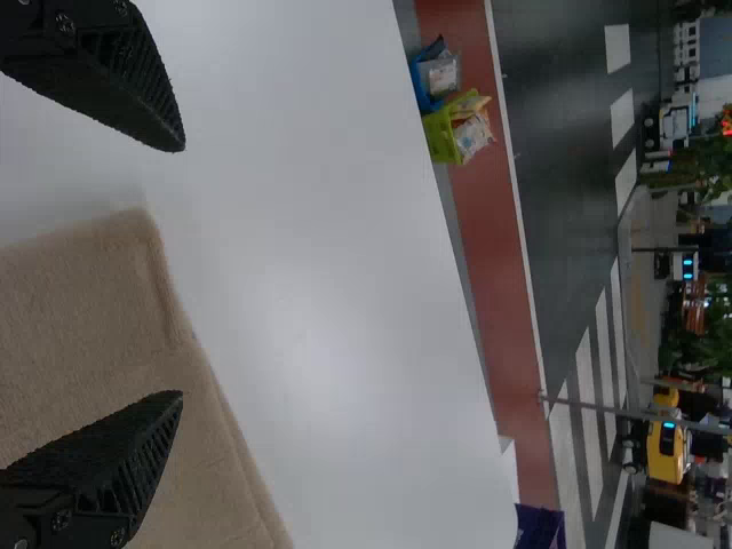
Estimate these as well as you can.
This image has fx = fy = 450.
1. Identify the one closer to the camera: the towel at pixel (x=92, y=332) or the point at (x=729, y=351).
towel at pixel (x=92, y=332)
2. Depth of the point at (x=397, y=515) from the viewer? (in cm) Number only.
49.5
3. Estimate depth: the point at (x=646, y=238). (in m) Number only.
7.393
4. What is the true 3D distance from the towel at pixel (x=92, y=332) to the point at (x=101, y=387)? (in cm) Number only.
3.1
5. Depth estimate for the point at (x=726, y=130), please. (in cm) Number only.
752.8
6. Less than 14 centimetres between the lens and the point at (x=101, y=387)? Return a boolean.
False
